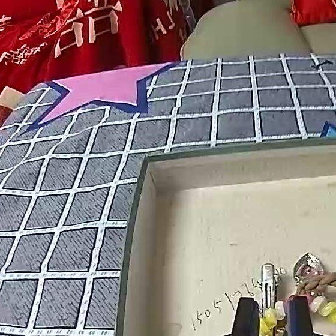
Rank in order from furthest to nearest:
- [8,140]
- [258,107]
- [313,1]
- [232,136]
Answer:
[313,1]
[8,140]
[258,107]
[232,136]

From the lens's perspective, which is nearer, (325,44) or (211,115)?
(211,115)

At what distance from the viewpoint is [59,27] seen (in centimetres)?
88.3

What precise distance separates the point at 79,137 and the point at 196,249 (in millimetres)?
188

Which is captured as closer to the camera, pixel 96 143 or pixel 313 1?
pixel 96 143

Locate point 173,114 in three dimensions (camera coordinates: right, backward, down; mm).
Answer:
(4, -359, -52)

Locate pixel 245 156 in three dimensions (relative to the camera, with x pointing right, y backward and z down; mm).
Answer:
(54, -253, -8)

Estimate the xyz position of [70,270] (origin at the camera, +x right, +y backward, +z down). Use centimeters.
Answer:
(-7.0, -24.3, 6.7)

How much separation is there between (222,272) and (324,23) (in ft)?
2.711

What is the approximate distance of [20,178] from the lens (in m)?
0.328

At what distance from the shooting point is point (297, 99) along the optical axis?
0.345 metres

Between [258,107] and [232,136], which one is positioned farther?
[258,107]

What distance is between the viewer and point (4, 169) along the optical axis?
0.358 m

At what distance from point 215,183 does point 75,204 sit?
115mm

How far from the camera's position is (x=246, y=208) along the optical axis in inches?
9.72

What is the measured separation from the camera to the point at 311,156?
0.247 m

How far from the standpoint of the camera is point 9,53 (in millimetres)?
951

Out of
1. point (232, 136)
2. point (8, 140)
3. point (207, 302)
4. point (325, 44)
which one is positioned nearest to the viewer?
point (207, 302)

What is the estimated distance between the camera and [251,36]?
0.653m

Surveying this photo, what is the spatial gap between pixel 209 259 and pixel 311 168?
10.1cm

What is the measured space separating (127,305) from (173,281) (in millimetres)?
40

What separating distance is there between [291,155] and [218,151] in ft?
0.169

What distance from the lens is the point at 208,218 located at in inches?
9.71
